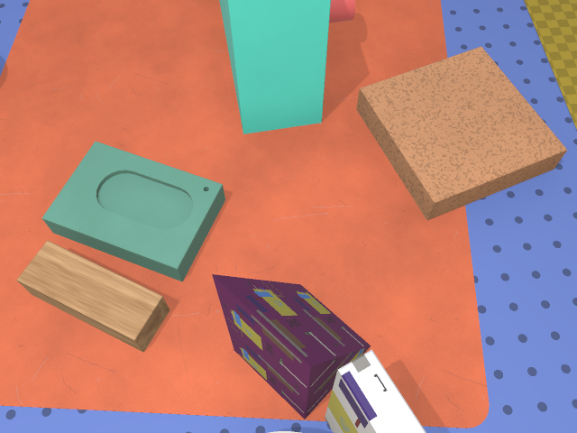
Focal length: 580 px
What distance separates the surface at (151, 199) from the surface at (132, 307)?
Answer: approximately 8.4 cm
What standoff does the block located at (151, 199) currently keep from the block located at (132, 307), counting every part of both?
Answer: approximately 1.4 cm
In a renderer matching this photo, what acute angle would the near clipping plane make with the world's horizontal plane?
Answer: approximately 29 deg
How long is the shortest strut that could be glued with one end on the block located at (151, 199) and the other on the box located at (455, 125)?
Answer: approximately 12.9 cm
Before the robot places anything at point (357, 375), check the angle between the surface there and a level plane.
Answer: approximately 0 deg
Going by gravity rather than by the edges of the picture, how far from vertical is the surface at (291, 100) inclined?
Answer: approximately 0 deg
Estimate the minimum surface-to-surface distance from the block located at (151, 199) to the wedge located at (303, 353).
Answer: approximately 6.1 cm
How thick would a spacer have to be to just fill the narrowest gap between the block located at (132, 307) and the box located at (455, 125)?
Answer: approximately 19.3 cm
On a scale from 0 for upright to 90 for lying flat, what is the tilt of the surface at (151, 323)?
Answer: approximately 0 deg
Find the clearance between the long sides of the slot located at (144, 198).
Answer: approximately 3.6 cm
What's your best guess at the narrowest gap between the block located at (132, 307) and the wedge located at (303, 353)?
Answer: approximately 5.2 cm
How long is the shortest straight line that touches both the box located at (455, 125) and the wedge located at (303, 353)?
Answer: approximately 10.0 cm
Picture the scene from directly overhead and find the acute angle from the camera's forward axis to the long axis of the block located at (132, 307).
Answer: approximately 64 deg
